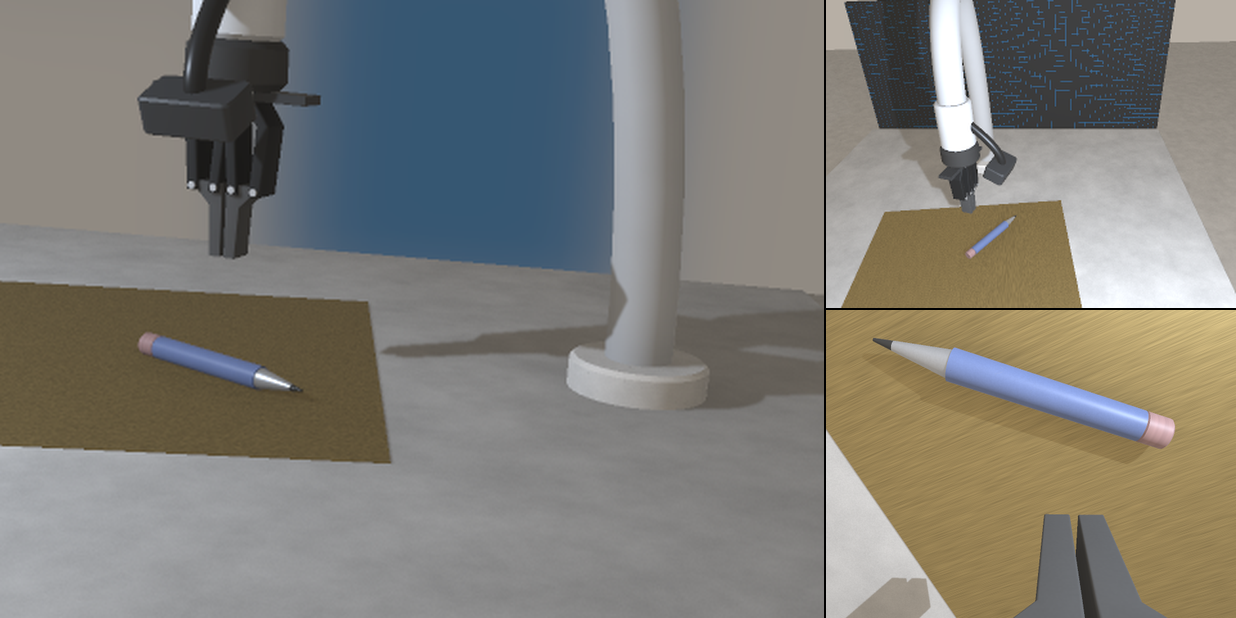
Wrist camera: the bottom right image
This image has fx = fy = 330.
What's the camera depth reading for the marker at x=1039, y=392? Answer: About 5.4 inches from the camera.
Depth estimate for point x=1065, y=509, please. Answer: I'd estimate 6.9 inches.
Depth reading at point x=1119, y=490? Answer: It's about 6.7 inches away.
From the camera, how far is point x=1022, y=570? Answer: About 7.5 inches from the camera.
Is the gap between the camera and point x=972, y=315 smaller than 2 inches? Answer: No
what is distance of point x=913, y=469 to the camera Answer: Roughly 6.6 inches from the viewpoint.
